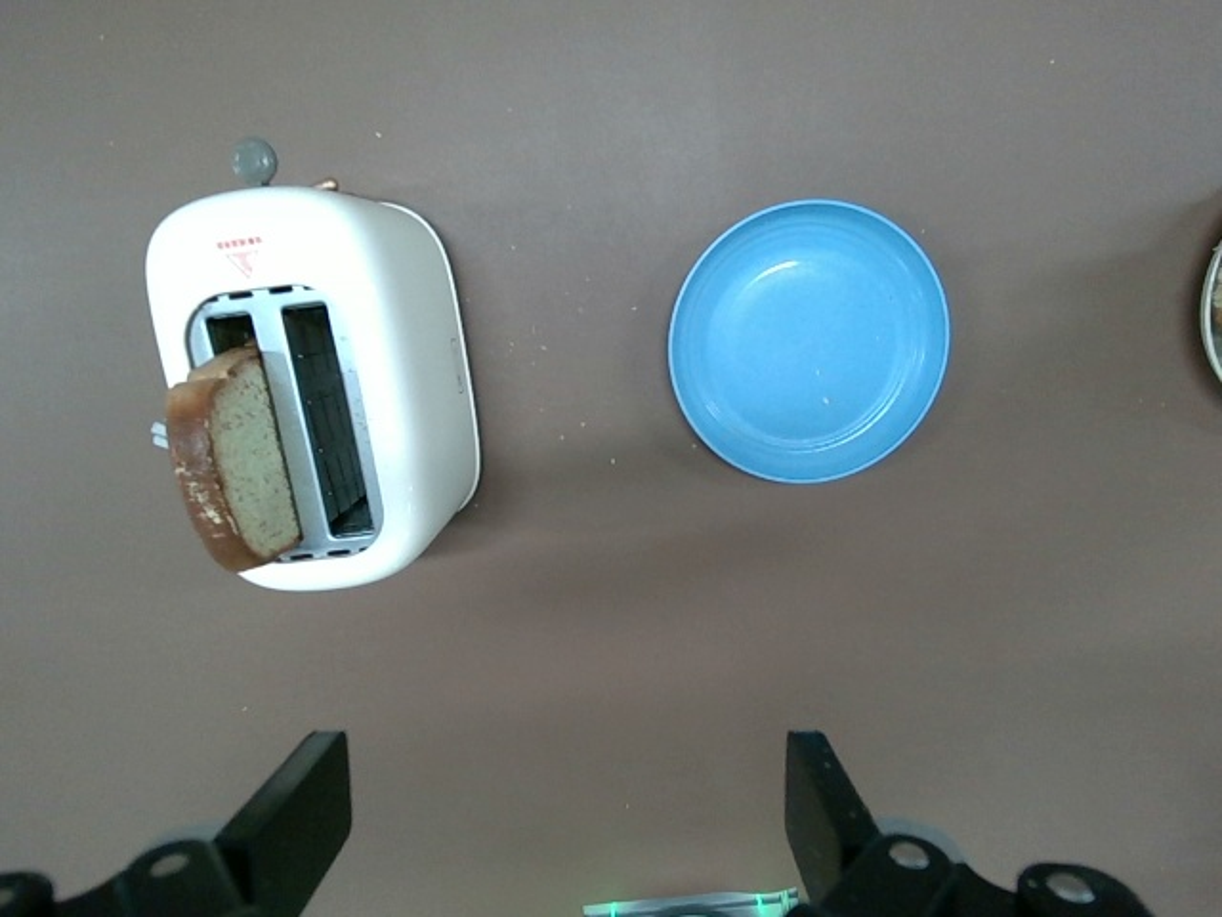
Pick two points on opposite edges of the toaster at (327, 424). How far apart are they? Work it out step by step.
True size ≈ 21.6 cm
Opposite edges: (280, 188), (359, 583)
Size in pixels = √((359 - 280)² + (583 - 188)²) = 403 px
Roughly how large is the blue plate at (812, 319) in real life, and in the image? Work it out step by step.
True size ≈ 19.9 cm
Opposite edges: (808, 201), (808, 482)
Size in pixels = 482 - 201 = 281 px
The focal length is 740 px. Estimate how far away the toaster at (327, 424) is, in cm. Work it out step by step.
Depth = focal length × true size / size in pixels = 740 × 21.6 / 403 = 39.7 cm
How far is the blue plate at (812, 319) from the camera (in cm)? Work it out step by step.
Depth = focal length × true size / size in pixels = 740 × 19.9 / 281 = 52.4 cm
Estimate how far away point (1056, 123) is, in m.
0.507
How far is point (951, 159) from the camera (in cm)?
51.4
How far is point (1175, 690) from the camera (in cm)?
60.9
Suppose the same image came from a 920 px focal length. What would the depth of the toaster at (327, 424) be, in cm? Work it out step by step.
Depth = focal length × true size / size in pixels = 920 × 21.6 / 403 = 49.3 cm
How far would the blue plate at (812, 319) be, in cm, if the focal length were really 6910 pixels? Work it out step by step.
Depth = focal length × true size / size in pixels = 6910 × 19.9 / 281 = 489.4 cm
